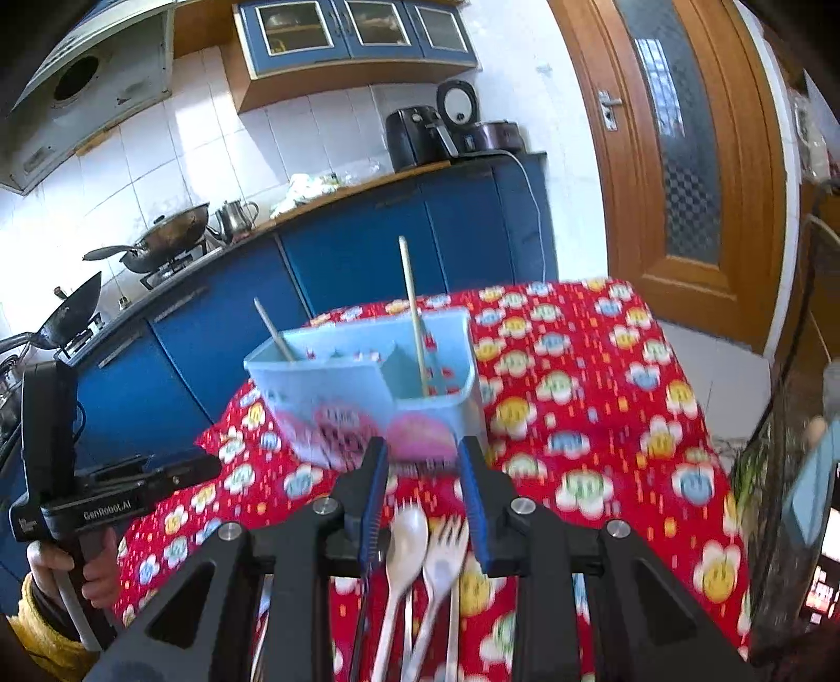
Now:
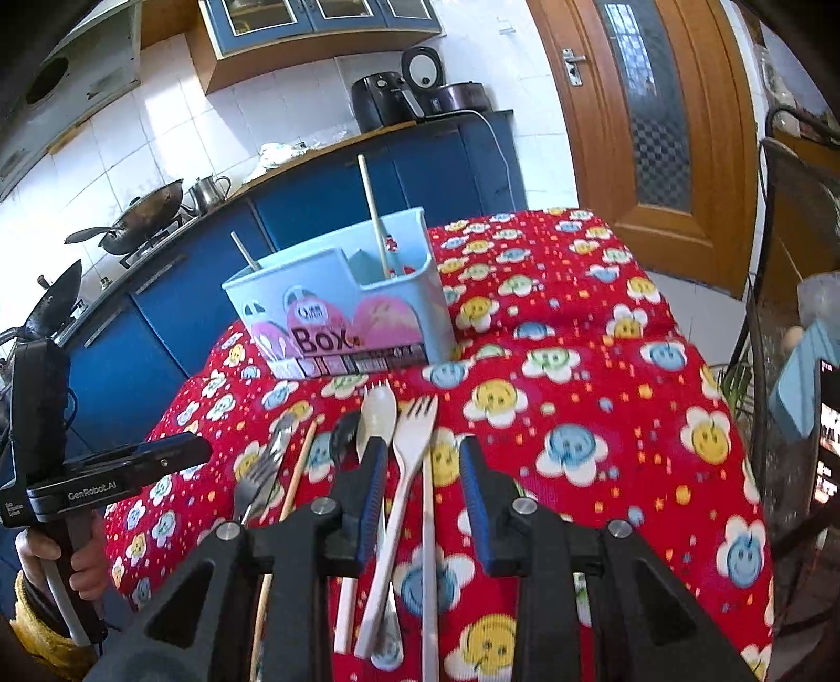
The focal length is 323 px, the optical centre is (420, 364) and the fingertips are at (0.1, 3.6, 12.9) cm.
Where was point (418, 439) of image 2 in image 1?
[448, 569]
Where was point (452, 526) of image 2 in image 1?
[474, 651]
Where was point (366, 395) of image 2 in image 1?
[396, 511]
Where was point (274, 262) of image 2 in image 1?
[303, 349]
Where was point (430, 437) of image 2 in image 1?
[460, 570]
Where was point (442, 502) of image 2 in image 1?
[467, 629]
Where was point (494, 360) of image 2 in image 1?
[528, 483]
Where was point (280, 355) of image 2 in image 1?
[305, 442]
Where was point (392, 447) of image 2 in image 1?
[422, 573]
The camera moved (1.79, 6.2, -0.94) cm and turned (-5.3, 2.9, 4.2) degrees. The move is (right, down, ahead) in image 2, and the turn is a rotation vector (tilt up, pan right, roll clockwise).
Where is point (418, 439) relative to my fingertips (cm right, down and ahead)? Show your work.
In image 1: (448, 569)
Lens distortion: too large to triangulate
Depth ≈ 18.6 cm
Right of the camera = (x - centre x) * depth / focal length = (418 - 420) * 18.6 / 323 = -0.1 cm
Down from the camera = (y - centre y) * depth / focal length = (439 - 364) * 18.6 / 323 = 4.3 cm
From the fingertips = (right, down, depth) - fingertips = (-0.1, 4.3, 18.6) - (0.1, 3.6, 12.9) = (-0.2, 0.7, 5.7) cm
Between the fingers? no
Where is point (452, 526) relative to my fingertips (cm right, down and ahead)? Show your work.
In image 1: (474, 651)
Lens distortion: too large to triangulate
Depth ≈ 14.7 cm
Right of the camera ≈ 1.6 cm
Down from the camera ≈ 8.2 cm
From the fingertips = (right, down, depth) - fingertips = (1.6, 8.2, 14.7) - (0.1, 3.6, 12.9) = (1.5, 4.6, 1.8) cm
Between the fingers? no
